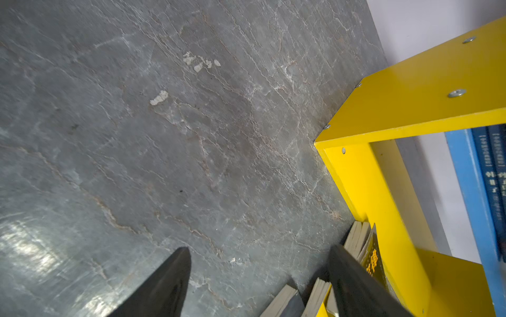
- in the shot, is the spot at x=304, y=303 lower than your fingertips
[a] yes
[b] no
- [a] yes
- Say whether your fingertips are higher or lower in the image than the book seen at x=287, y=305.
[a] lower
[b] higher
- [b] higher
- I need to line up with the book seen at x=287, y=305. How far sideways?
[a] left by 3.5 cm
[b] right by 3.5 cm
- [b] right by 3.5 cm
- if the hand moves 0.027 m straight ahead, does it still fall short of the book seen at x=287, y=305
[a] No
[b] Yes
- [b] Yes
